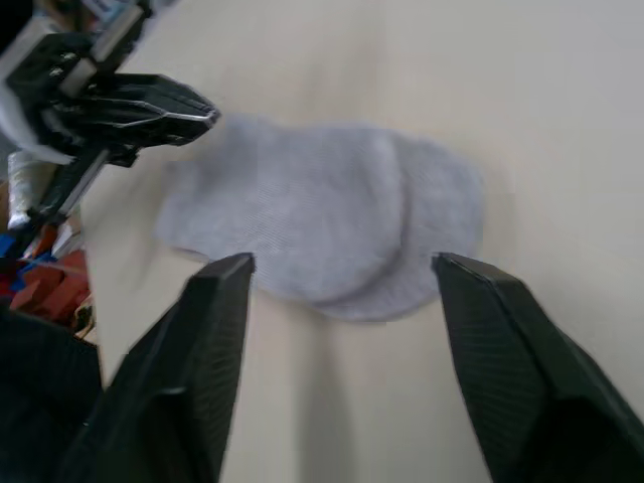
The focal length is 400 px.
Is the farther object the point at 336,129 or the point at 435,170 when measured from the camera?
the point at 336,129

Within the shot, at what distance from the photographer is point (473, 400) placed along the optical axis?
76mm

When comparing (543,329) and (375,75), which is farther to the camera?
(375,75)

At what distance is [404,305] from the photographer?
0.132 m

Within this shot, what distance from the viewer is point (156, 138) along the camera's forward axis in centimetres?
19.6

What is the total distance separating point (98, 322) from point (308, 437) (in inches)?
8.02

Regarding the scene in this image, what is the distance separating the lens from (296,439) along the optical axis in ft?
0.435

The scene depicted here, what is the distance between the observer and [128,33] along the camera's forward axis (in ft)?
0.640

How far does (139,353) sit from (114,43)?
184 mm

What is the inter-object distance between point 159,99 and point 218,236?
7.7 cm

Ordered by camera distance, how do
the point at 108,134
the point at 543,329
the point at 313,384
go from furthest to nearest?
the point at 108,134, the point at 313,384, the point at 543,329

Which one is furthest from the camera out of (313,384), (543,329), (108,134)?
(108,134)

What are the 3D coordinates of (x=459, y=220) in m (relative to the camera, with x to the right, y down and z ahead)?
(0.048, -0.006, 0.135)

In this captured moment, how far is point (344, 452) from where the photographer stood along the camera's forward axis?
0.119 m

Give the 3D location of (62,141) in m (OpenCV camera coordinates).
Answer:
(-0.128, -0.049, 0.194)

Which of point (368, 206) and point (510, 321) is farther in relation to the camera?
point (368, 206)

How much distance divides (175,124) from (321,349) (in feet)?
0.403

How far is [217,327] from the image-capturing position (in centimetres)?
6.9

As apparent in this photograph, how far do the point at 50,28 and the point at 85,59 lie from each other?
0.079 feet

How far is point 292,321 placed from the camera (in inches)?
6.20

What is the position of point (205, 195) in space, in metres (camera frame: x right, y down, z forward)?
(-0.074, -0.028, 0.254)

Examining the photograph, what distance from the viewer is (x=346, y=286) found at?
0.488 ft

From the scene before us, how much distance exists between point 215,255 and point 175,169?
0.119 metres
